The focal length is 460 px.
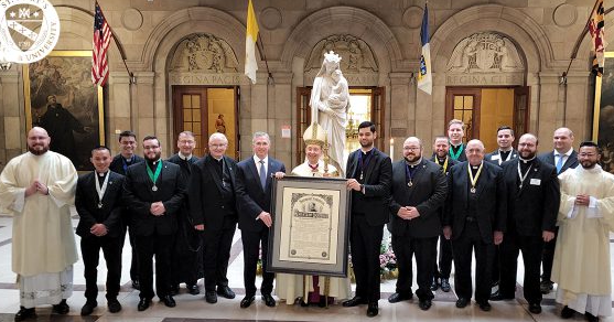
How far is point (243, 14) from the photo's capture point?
12255 millimetres

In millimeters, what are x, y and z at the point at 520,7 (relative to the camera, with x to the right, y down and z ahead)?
(5488, -3944, 11732)

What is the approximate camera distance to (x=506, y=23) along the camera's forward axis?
38.6 ft

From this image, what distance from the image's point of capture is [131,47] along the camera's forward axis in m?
12.4

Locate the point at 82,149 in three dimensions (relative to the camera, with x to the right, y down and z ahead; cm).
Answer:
(-624, -32, 1294)

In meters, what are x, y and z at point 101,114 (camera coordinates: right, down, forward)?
(-5.52, -1.26, 12.54)

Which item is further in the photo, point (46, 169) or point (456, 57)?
point (456, 57)

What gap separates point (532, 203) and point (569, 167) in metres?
1.18

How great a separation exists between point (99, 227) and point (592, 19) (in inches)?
403

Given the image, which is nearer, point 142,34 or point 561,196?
point 561,196

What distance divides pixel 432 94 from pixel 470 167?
713 centimetres

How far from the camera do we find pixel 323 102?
253 inches

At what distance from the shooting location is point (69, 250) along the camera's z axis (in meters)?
5.25

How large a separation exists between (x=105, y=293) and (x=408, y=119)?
8.58 meters

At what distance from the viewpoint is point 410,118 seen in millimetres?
12068

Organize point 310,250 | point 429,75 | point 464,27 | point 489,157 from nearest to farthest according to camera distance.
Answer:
1. point 310,250
2. point 489,157
3. point 429,75
4. point 464,27

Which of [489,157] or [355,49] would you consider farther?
[355,49]

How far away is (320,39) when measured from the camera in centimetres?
1220

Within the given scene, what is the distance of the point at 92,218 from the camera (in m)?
5.00

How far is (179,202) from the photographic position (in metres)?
5.31

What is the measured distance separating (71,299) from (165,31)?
27.8 feet

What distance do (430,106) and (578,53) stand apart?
3.91m

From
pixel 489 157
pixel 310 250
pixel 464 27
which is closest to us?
pixel 310 250
